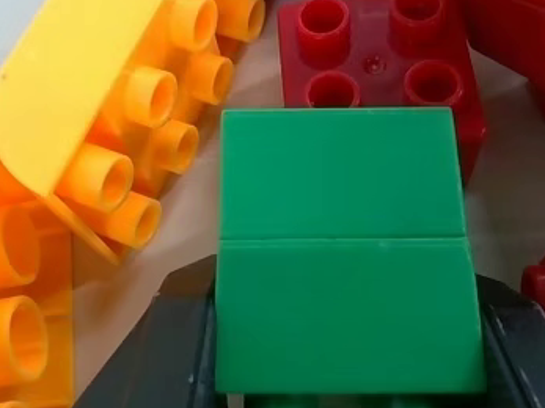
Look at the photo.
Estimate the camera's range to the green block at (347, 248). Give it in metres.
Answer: Roughly 0.079 meters
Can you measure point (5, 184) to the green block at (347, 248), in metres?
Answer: Roughly 0.056 meters
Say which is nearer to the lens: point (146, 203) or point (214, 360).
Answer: Point (214, 360)
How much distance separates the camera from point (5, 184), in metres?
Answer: Roughly 0.099 meters
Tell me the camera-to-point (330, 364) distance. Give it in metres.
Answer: Roughly 0.073 meters
